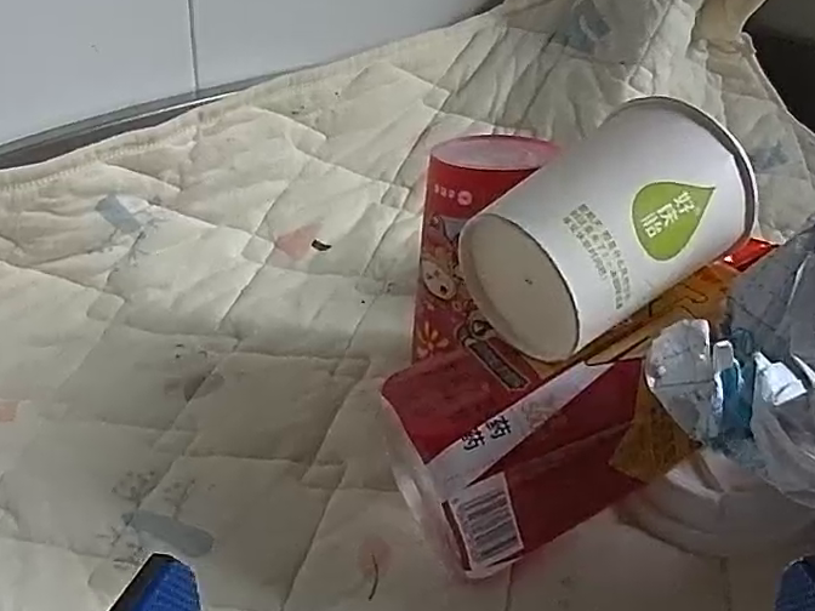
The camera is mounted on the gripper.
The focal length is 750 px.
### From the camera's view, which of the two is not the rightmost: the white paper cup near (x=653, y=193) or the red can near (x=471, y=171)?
the red can

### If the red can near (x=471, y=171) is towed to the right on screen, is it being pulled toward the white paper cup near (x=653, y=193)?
yes

